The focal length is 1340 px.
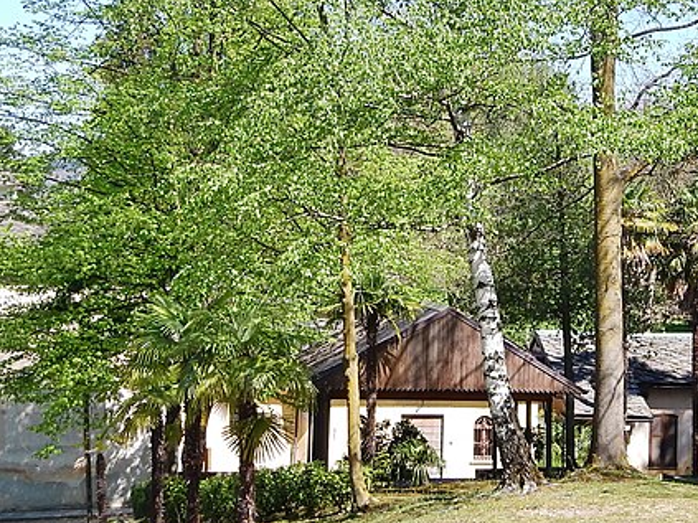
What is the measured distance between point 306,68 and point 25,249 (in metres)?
8.41

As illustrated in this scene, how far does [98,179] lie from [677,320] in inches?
1164

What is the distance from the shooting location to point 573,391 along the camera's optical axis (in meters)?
30.2

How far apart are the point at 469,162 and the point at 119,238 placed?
7.84m

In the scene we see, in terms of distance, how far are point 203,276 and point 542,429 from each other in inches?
973

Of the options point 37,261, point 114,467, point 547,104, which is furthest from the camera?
point 114,467

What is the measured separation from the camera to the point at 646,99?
20845 millimetres

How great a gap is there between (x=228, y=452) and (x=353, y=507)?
44.5 ft

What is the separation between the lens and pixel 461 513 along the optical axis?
19131mm

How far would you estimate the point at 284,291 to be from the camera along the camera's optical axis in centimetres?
1922

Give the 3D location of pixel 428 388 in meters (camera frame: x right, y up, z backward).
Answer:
(1.77, -2.84, -29.88)

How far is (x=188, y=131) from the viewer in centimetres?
2331

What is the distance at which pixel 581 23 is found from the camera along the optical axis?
19.4 metres

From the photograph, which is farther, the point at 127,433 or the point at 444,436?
the point at 444,436

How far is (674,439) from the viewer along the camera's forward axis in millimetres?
41507

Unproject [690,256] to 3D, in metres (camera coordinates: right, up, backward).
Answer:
(9.85, 0.14, -37.92)

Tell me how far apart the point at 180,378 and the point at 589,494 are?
6436mm

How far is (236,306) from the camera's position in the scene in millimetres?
19749

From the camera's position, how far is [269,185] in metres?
18.9

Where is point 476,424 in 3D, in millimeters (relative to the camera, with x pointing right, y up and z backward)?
(3587, -4619, -37675)

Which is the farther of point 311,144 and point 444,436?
point 444,436

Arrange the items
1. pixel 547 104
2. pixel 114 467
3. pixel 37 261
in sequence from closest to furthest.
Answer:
1. pixel 547 104
2. pixel 37 261
3. pixel 114 467
